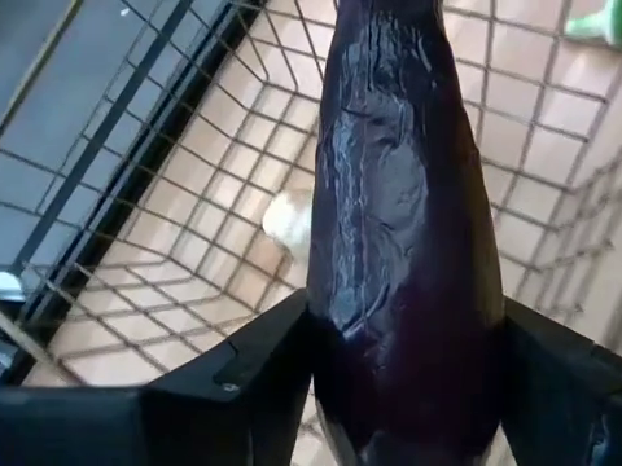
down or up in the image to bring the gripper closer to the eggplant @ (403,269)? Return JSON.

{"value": "up"}

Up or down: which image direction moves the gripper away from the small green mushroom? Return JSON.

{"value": "down"}

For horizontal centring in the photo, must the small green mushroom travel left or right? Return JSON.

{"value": "left"}

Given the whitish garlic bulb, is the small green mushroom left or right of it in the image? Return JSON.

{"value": "right"}

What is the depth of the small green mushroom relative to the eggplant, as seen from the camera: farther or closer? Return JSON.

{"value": "farther"}

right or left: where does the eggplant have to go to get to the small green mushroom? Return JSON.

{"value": "right"}

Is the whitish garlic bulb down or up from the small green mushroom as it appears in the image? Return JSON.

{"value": "down"}

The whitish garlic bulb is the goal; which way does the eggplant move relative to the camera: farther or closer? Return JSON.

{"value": "farther"}

